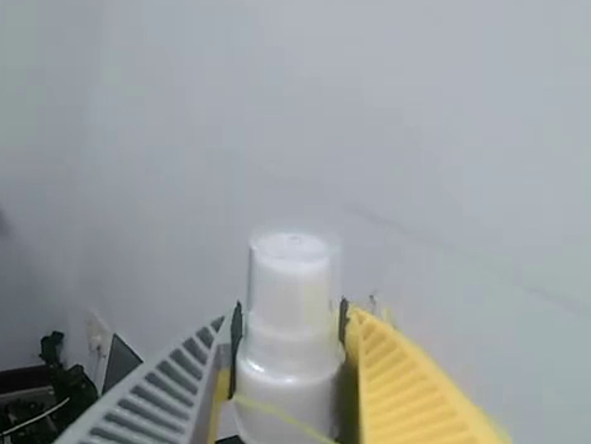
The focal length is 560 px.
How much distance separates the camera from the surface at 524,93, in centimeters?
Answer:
49.4
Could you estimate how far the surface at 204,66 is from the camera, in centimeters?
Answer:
82.8
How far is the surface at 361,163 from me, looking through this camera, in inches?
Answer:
24.9
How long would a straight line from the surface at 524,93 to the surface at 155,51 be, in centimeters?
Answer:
61.5
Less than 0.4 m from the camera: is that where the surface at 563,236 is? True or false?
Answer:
False
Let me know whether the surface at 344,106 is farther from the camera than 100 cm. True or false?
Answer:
False
